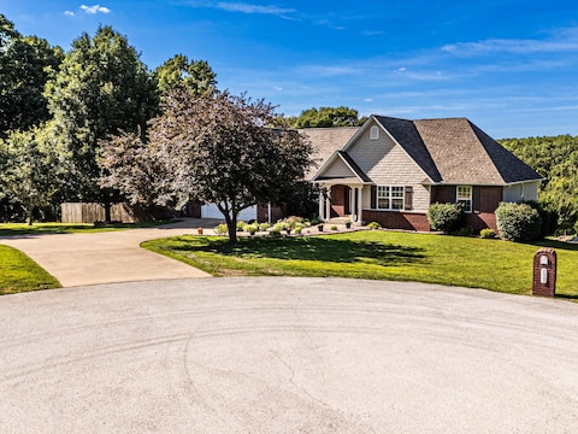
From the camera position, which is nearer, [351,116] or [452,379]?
[452,379]

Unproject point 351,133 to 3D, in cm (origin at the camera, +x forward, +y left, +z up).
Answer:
(3442, -464, 623)

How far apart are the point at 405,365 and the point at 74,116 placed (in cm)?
3010

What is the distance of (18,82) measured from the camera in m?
41.2

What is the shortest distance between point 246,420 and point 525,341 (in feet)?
19.4

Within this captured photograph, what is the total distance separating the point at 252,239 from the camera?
24.0 metres

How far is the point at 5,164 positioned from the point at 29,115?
7.57 metres

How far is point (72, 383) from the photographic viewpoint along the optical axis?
23.6 ft

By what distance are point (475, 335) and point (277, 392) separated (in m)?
4.61

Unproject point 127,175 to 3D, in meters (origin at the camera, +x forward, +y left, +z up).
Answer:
(20.54, 7.02, 1.81)

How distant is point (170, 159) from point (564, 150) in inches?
2141

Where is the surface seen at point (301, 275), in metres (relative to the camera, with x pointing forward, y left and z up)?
(14.91, -0.42, -1.87)

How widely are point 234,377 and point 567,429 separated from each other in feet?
15.4

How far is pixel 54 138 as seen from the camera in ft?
105

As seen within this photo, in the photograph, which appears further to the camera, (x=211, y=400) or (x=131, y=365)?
(x=131, y=365)

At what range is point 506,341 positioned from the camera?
8.92 metres

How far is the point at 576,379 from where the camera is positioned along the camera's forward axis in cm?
726

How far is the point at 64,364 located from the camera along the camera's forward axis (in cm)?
789

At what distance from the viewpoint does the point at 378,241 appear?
23288 millimetres

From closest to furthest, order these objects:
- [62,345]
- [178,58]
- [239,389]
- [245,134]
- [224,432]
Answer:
[224,432], [239,389], [62,345], [245,134], [178,58]

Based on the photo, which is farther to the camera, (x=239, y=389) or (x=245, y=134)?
(x=245, y=134)

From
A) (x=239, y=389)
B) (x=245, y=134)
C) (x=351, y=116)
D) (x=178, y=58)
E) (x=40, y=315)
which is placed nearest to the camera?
(x=239, y=389)

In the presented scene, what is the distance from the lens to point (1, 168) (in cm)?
3581
